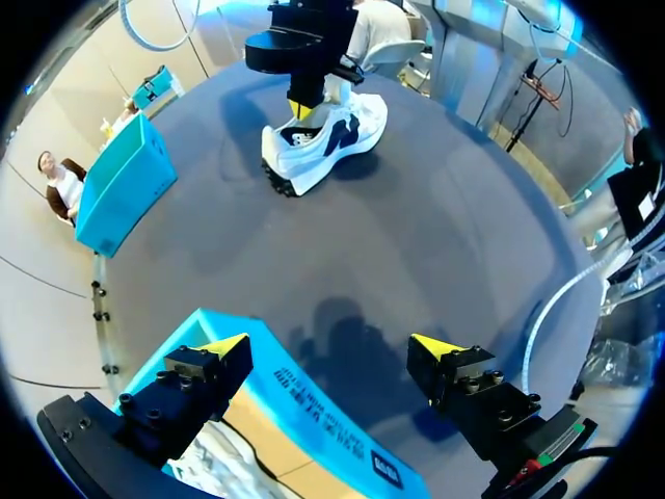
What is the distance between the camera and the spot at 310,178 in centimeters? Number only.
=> 34.8
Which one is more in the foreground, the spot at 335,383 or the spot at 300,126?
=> spot at 335,383
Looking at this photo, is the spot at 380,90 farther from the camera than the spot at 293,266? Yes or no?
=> Yes
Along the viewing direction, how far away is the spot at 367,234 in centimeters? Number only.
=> 32.7
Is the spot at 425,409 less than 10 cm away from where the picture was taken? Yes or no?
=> No
